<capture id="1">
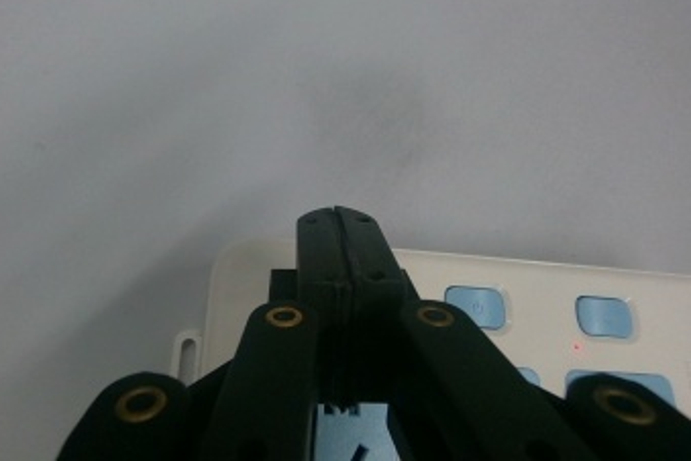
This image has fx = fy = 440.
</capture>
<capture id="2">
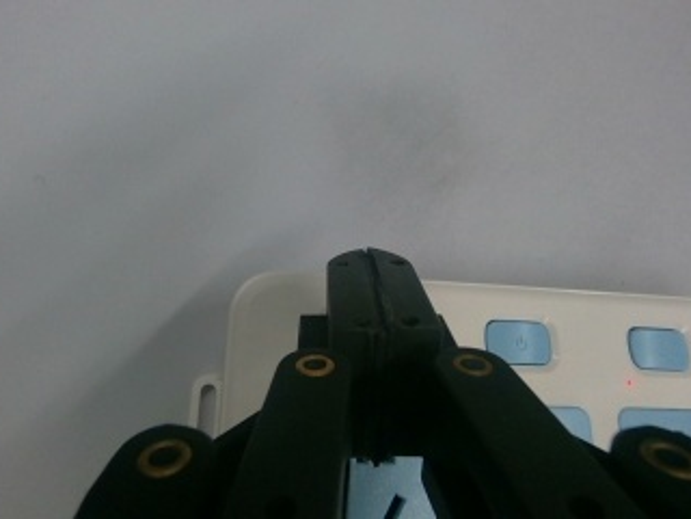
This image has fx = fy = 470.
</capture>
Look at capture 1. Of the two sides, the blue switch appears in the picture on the right.
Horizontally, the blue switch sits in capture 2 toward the right.
